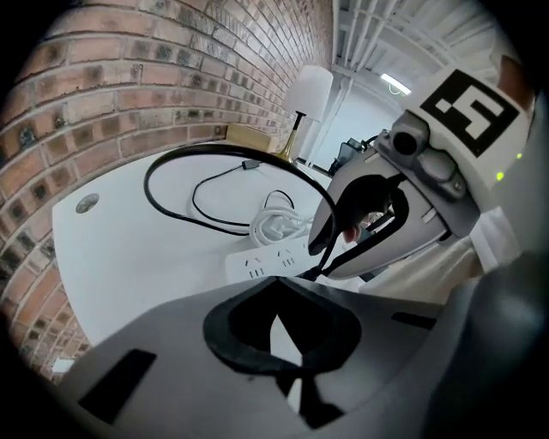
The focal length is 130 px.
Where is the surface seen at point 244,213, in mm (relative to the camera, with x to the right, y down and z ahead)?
(-55, -2, 236)

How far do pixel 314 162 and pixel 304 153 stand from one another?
371mm

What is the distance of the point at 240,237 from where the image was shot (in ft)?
0.641

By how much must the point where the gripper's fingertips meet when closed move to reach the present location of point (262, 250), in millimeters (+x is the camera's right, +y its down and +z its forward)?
(-22, -9, 48)

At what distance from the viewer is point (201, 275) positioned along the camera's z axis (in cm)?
13.4

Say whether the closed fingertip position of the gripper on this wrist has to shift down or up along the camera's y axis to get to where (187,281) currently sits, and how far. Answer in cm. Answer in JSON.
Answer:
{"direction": "down", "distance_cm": 2.4}

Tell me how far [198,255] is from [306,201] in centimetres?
28.9

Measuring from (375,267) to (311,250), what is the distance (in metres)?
0.058

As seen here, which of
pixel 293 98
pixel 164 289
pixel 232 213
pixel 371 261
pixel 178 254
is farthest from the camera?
pixel 293 98

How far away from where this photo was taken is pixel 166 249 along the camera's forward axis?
0.454 ft

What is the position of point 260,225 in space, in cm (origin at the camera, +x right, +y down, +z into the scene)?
(-1.9, 1.5, 17.3)

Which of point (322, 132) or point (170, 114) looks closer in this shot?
point (170, 114)

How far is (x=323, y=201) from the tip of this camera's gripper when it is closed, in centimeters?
7.8

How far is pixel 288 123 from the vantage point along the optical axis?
1.296 metres

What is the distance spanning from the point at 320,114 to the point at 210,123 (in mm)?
425

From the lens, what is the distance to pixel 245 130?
0.521m

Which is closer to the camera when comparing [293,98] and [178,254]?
[178,254]

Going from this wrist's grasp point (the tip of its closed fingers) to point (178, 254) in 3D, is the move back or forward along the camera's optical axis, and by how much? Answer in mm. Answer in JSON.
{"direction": "forward", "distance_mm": 31}

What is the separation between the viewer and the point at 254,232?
0.166 m

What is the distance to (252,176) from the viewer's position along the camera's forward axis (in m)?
0.355

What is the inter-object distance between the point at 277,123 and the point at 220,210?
1164mm

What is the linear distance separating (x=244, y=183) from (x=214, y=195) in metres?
0.093

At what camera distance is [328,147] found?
292.7cm

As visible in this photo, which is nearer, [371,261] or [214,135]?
[371,261]

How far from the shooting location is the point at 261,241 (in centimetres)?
17.0

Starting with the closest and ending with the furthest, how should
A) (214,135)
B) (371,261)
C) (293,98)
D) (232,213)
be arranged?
(371,261), (232,213), (293,98), (214,135)

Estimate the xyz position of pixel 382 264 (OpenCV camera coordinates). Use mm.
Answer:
(78, 36, 74)
